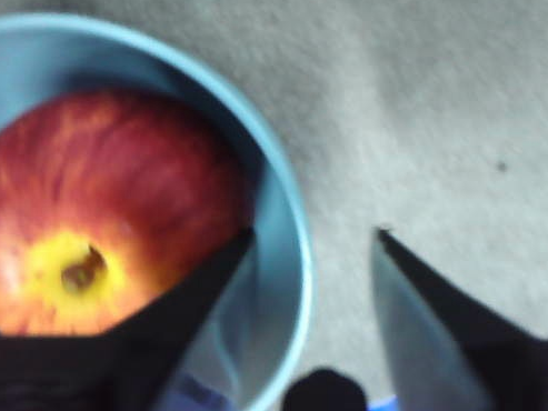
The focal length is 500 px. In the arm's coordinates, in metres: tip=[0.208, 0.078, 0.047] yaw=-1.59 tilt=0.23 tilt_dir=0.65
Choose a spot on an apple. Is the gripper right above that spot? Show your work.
Apple: at (107, 190)
Going straight down, the gripper lands at: (317, 240)
Gap right in the picture ≈ -0.045 m
Gap up in the picture ≈ 0.017 m
Picture right, in the arm's axes = (cos(yaw), sin(yaw)) = (cos(-1.59), sin(-1.59)) = (-0.019, -1.000)
Picture up, in the arm's axes = (-sin(yaw), cos(yaw)) = (1.000, -0.019)
Move = gap right × picture right + gap up × picture up = -0.045 × (-0.019, -1.000) + 0.017 × (1.000, -0.019) = (0.018, 0.045) m
Goal = tip + move = (0.208, 0.078) + (0.018, 0.045) = (0.226, 0.123) m
Distance to move = √(0.018² + 0.045²) = 0.048 m
Lined up (within 0.02 m)? 0.048 ≥ 0.02, so no
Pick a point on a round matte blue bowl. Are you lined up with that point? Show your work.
Round matte blue bowl: at (18, 61)
Going straight down, the gripper lands at: (317, 240)
Gap right in the picture ≈ -0.082 m
Gap up in the picture ≈ 0.045 m
Picture right, in the arm's axes = (cos(yaw), sin(yaw)) = (cos(-1.59), sin(-1.59)) = (-0.019, -1.000)
Picture up, in the arm's axes = (-sin(yaw), cos(yaw)) = (1.000, -0.019)
Move = gap right × picture right + gap up × picture up = -0.082 × (-0.019, -1.000) + 0.045 × (1.000, -0.019) = (0.047, 0.081) m
Goal = tip + move = (0.208, 0.078) + (0.047, 0.081) = (0.255, 0.159) m
Distance to move = √(0.047² + 0.081²) = 0.094 m
Lined up (within 0.02 m)? 0.094 ≥ 0.02, so no
